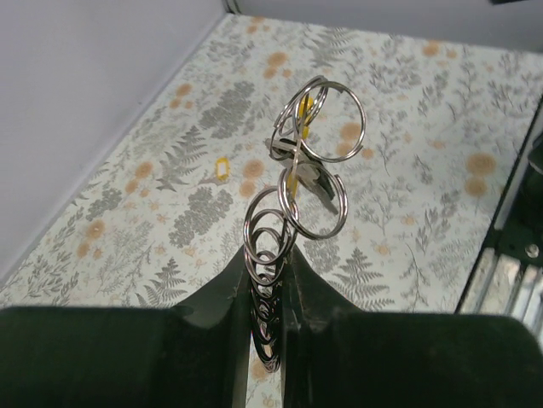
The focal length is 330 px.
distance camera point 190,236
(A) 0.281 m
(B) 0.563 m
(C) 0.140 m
(B) 0.563 m
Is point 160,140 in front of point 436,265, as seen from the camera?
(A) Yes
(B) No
(B) No
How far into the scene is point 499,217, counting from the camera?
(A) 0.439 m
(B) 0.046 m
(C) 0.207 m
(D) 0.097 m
(A) 0.439 m
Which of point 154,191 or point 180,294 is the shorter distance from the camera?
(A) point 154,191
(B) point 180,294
(B) point 180,294
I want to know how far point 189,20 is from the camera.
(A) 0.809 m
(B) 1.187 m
(A) 0.809 m
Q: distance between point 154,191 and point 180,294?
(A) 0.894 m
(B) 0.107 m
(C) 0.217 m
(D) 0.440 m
(C) 0.217 m
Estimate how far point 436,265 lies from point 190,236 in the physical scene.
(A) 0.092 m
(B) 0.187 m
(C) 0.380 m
(C) 0.380 m
